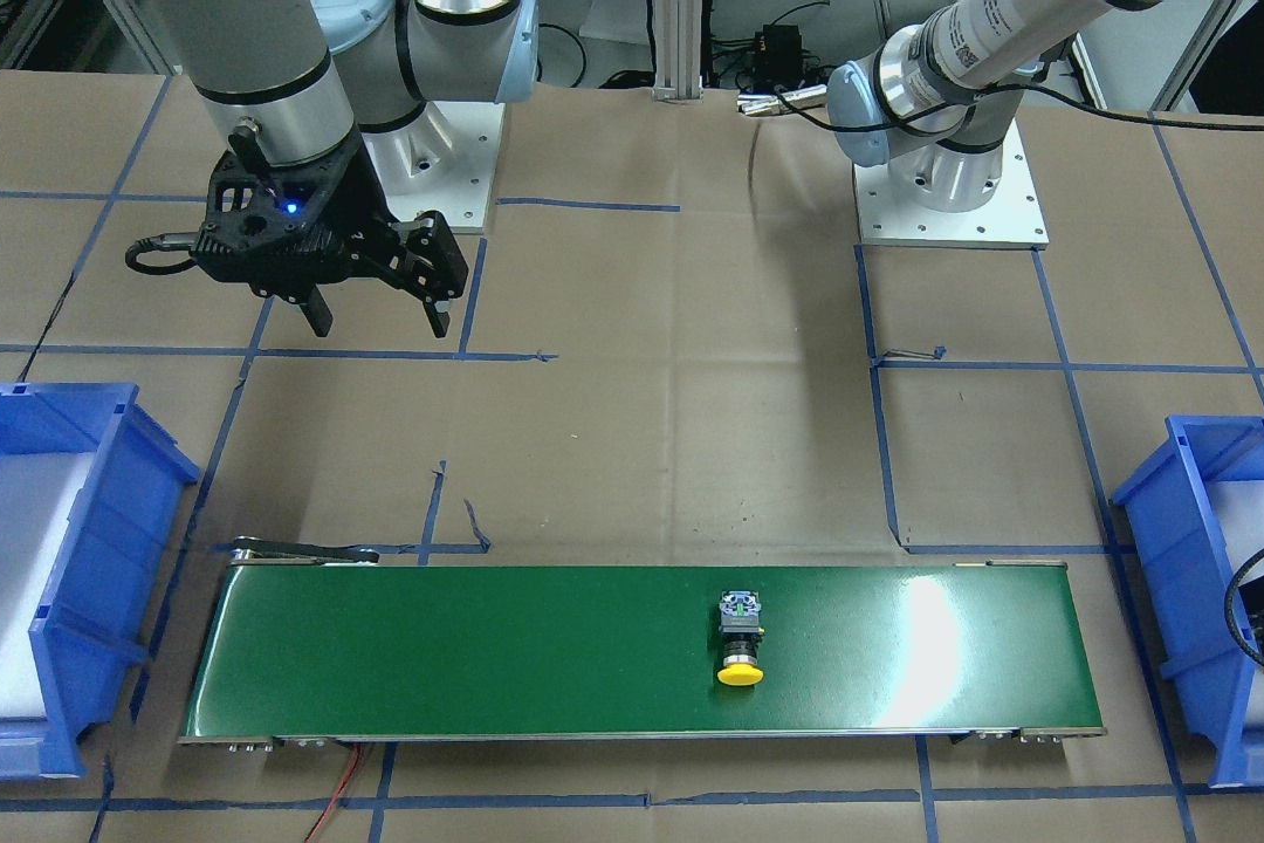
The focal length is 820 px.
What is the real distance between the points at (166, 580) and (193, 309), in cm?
34.7
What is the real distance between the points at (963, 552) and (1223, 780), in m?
0.301
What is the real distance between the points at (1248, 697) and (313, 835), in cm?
81.5
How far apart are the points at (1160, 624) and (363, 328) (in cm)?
94.6
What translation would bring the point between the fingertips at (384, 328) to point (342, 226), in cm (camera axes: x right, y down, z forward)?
2.4, -5.0, -11.9
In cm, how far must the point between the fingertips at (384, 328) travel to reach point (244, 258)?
17.7
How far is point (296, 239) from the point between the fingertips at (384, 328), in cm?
17.9
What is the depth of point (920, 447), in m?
0.935
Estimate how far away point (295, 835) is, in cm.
70.4
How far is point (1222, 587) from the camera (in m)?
0.731
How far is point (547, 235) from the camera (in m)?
1.055
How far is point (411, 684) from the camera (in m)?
0.711
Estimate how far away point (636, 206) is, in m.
1.092
